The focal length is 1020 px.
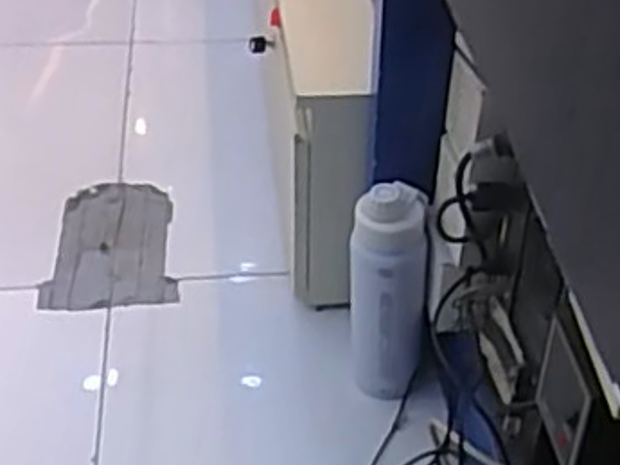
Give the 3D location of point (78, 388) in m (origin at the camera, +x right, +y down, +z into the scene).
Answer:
(-0.289, 0.196, 1.299)

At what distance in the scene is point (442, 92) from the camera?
1.00m

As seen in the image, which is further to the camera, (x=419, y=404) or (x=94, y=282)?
(x=94, y=282)

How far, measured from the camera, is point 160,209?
4.797 ft

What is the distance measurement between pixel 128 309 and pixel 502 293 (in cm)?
51.3

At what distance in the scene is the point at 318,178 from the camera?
1.15 metres

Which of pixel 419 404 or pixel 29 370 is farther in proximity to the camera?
pixel 29 370

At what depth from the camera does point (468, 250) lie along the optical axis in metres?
0.97

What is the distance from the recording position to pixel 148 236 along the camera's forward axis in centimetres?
136.8

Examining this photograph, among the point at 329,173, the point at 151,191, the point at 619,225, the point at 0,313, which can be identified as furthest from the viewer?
the point at 151,191

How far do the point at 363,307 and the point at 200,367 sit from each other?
25.5 centimetres

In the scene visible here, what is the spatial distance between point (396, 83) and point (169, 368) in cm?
45.7

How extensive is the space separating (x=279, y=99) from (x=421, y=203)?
1.447 ft

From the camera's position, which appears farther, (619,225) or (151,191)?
(151,191)

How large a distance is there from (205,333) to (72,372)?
17.5 centimetres

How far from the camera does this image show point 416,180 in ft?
3.46

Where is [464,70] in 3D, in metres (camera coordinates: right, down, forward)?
(0.144, -0.151, 0.948)

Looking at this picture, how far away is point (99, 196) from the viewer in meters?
1.43

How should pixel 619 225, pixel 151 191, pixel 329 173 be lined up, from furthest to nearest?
pixel 151 191
pixel 329 173
pixel 619 225

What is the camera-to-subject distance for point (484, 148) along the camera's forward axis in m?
0.85

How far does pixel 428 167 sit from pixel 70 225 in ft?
1.86

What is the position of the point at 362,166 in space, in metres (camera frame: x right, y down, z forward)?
(0.057, -0.073, 1.120)

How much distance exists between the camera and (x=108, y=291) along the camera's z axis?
1297mm
